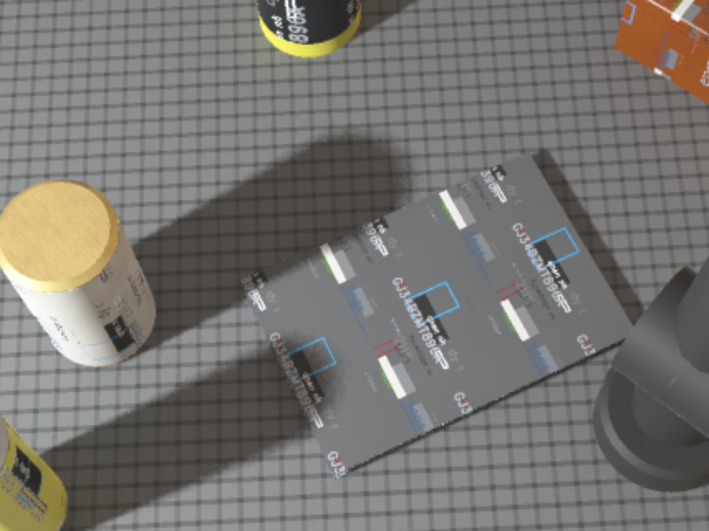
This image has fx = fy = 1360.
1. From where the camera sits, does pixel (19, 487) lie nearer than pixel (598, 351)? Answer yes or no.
yes
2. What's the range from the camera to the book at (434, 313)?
81.0 centimetres
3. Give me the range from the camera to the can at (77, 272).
70.5 centimetres
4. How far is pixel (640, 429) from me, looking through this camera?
75.0 centimetres
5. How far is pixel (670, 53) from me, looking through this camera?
85.6 centimetres
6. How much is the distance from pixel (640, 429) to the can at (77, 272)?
31.7 centimetres
